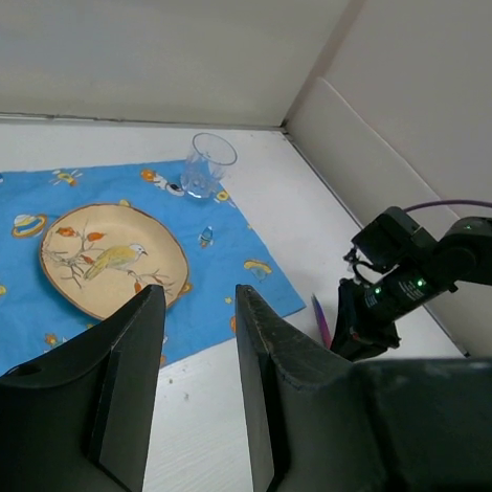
the plate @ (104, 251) horizontal side vs hand = Left.
the plate distance from lens = 57 cm.
